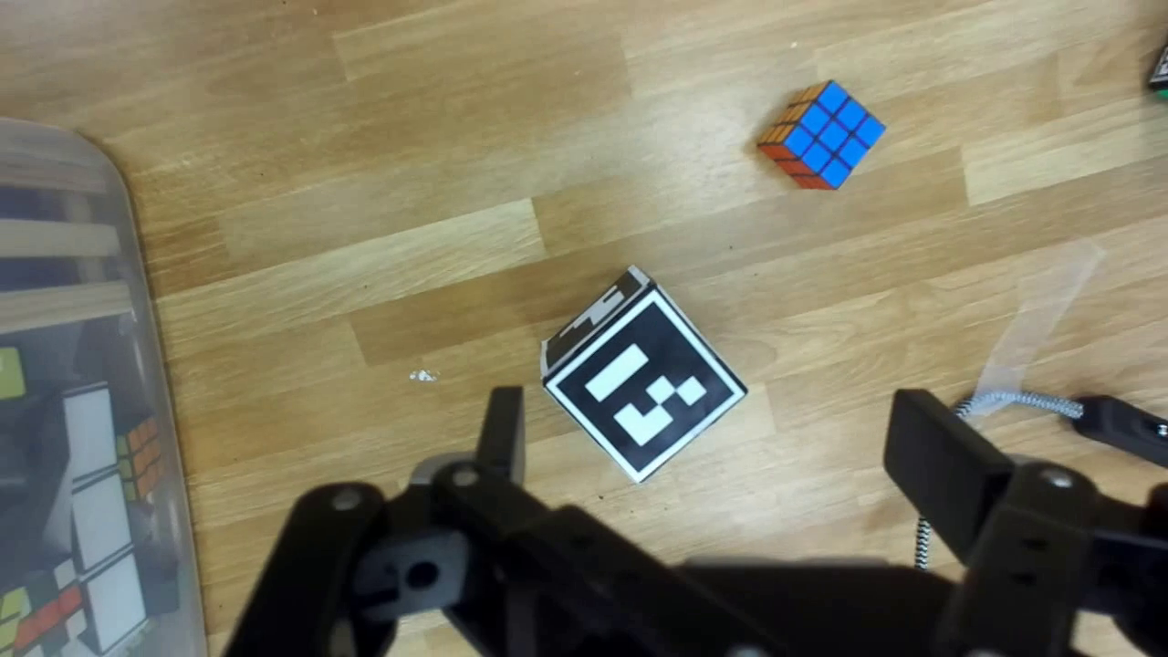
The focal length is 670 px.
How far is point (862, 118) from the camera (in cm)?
25.5
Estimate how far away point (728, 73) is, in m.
0.279
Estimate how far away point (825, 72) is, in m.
0.280
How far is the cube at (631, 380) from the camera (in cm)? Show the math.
True size ≈ 5.2 cm
Edge pixels: (581, 424), (694, 327)
Size in pixels = √((694 − 581)² + (424 − 327)²) = 149 px
Distance from the camera = focal length × true size / size in pixels = 670 × 5.2 / 149 = 23.4 cm
